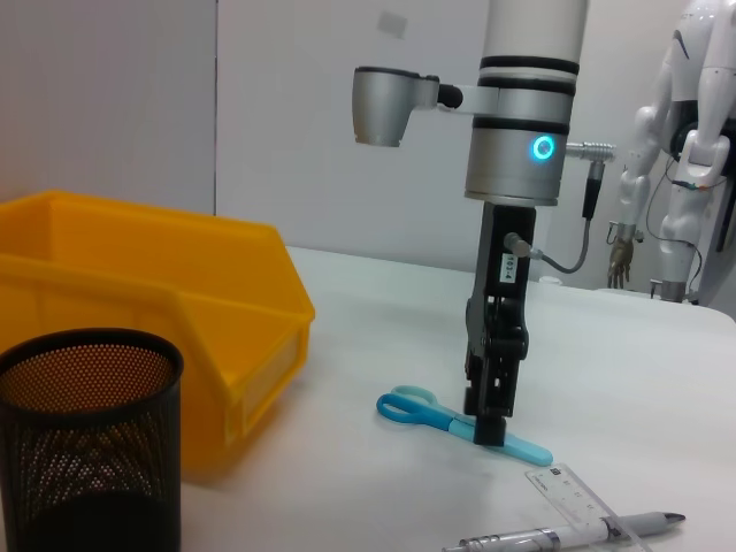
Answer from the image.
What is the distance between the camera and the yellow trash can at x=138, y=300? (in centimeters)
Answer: 37.9 centimeters
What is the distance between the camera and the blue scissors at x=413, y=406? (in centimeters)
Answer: 49.5 centimeters
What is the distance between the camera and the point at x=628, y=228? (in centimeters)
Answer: 231.8 centimeters
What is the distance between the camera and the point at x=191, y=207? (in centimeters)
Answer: 81.2 centimeters
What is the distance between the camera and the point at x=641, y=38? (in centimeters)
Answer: 223.3 centimeters
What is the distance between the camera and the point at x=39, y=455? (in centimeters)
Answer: 28.7 centimeters
